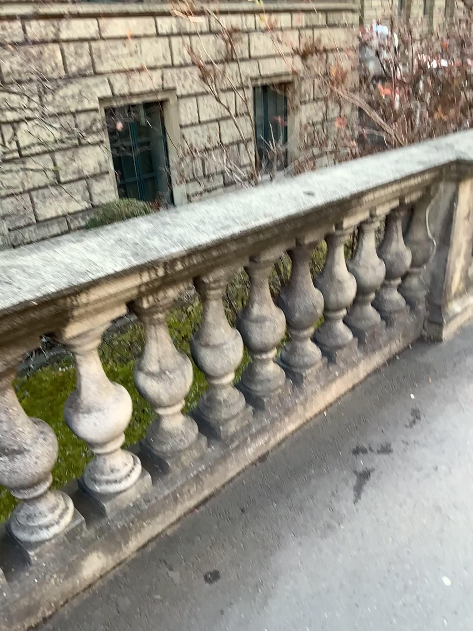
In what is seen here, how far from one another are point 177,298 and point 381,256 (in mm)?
1418

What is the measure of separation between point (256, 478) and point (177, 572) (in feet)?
1.63

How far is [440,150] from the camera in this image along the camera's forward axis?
257 centimetres

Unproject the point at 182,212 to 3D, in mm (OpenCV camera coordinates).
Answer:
(-180, -327, 1765)

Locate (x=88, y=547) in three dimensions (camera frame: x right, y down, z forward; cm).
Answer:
(-46, 75, 165)

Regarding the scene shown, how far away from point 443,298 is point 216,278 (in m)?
1.78

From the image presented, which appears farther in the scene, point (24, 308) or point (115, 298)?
point (115, 298)

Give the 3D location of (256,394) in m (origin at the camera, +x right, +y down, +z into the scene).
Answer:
(0.09, 0.35, 2.15)

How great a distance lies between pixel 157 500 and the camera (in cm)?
182

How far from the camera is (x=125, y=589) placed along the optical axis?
1668 millimetres

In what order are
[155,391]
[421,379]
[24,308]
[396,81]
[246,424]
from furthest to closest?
1. [396,81]
2. [421,379]
3. [246,424]
4. [155,391]
5. [24,308]

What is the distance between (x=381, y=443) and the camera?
2258 mm

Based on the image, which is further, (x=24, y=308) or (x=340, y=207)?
(x=340, y=207)

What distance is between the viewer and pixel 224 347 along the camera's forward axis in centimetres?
191

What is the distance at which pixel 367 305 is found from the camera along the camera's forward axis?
106 inches

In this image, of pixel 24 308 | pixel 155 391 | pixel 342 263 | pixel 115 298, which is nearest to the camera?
pixel 24 308

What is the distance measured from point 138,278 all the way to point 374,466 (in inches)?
52.3

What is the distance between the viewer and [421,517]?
1.90 meters

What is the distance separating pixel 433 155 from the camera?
253 centimetres

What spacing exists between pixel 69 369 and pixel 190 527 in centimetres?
96

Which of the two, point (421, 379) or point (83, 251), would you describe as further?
point (421, 379)

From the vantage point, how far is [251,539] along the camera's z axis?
5.98 feet

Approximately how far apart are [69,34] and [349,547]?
6.41ft
